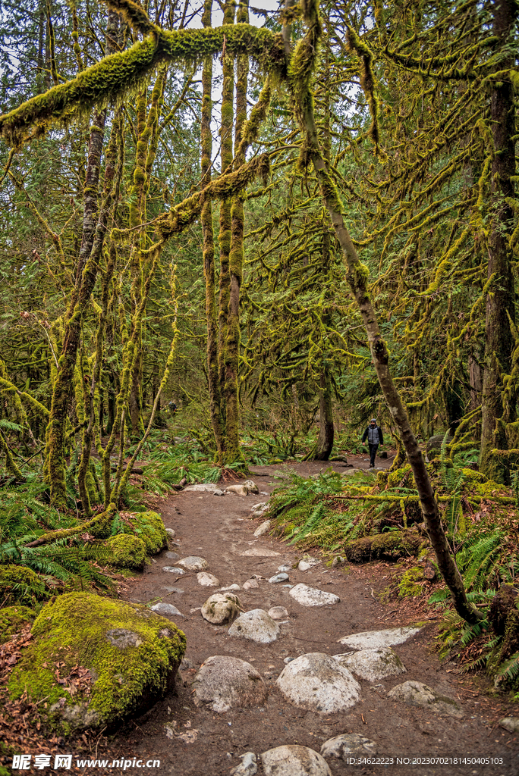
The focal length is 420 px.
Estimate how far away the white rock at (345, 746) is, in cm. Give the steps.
Edges: (320, 753), (375, 743)
Actual size ≈ 34.5 cm
Apparent size = √((375 - 320)² + (753 - 743)²) = 56 px
Depth = focal length × actual size / apparent size = 420 × 34.5 / 56 = 258.8 cm
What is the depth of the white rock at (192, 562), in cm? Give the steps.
Edges: (177, 562), (208, 565)
Actual size ≈ 42.9 cm
Apparent size = √((208 - 177)² + (565 - 562)²) = 31 px
Depth = focal length × actual size / apparent size = 420 × 42.9 / 31 = 581.2 cm
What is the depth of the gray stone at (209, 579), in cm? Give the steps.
Edges: (197, 579), (219, 580)
Actual size ≈ 27.3 cm
Apparent size = √((219 - 197)² + (580 - 579)²) = 22 px
Depth = focal length × actual size / apparent size = 420 × 27.3 / 22 = 521.2 cm
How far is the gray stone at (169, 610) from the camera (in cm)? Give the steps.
Edges: (150, 609), (181, 613)
Actual size ≈ 32.2 cm
Apparent size = √((181 - 150)² + (613 - 609)²) = 31 px
Depth = focal length × actual size / apparent size = 420 × 32.2 / 31 = 436.3 cm
